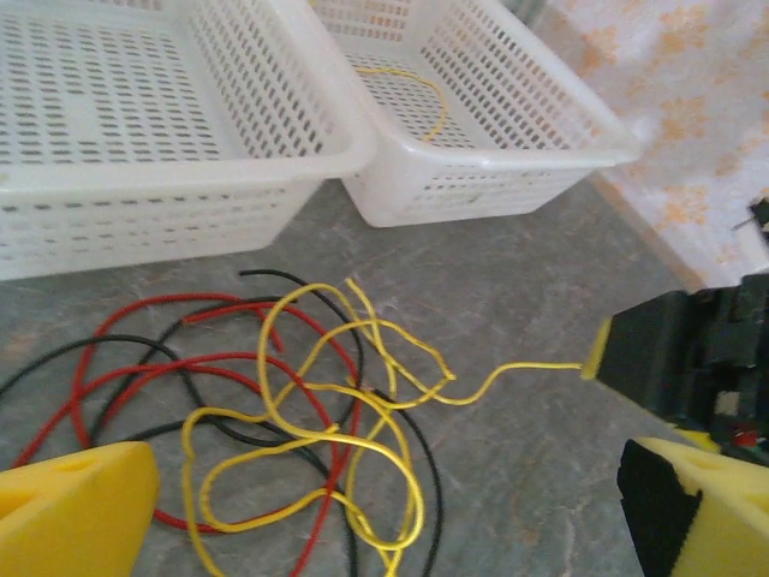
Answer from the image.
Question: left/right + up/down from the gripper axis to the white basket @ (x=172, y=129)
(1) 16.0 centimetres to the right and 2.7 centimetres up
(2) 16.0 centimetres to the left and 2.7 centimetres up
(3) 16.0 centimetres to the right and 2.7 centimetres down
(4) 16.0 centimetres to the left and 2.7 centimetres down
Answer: (2)

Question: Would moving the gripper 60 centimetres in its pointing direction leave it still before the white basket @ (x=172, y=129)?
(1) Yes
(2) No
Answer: (2)

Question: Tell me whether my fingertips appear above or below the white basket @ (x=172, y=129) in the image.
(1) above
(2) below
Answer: (2)

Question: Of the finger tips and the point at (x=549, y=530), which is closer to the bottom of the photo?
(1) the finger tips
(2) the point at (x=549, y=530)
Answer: (2)

